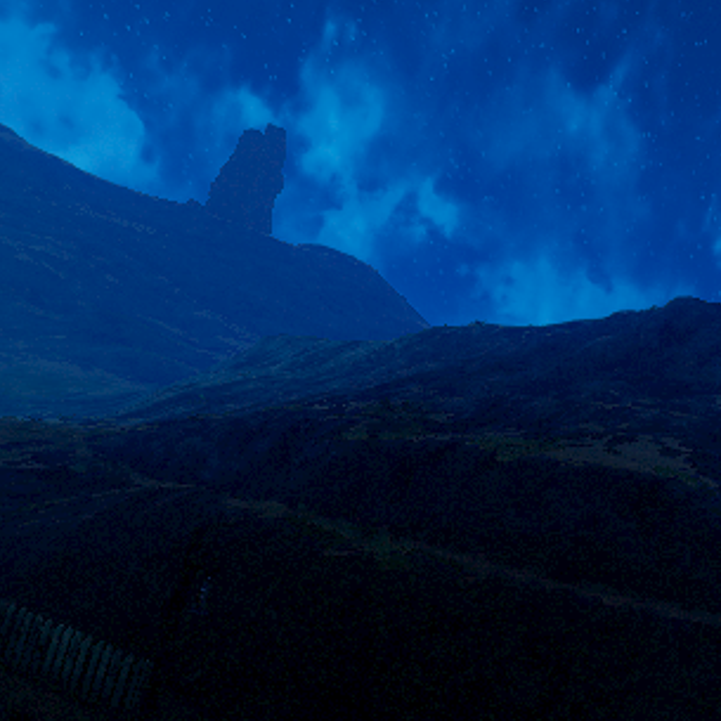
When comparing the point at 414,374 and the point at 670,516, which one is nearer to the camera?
the point at 670,516

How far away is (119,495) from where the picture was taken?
75.2ft

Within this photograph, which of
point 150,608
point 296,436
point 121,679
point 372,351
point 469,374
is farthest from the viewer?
point 372,351

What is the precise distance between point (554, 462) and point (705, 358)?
21.4 m

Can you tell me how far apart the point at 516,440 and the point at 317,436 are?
7.68m

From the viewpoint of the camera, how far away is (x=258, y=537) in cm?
1588

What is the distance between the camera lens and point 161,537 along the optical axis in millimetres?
17258

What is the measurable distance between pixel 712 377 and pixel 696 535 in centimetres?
2032

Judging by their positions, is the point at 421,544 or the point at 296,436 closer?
the point at 421,544

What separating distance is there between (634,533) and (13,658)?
1234cm

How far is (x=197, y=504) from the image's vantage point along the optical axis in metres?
18.7

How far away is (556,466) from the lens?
18.1m

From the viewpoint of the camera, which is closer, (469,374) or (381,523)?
(381,523)

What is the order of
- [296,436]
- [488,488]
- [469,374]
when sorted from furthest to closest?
[469,374] > [296,436] > [488,488]

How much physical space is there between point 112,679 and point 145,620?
303 cm

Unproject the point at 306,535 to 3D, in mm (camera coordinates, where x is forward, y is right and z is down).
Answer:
(15849, -1069, 3758)

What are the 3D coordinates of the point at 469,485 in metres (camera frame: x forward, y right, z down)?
(18.29, 2.76, 3.17)

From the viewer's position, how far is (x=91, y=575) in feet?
56.7

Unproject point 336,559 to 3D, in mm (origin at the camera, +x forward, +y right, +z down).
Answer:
(14681, -404, 3970)

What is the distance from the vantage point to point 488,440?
21.6 m

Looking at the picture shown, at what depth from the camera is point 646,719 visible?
38.6ft

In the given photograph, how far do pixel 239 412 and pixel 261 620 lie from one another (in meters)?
25.8

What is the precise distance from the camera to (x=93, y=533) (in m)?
18.8
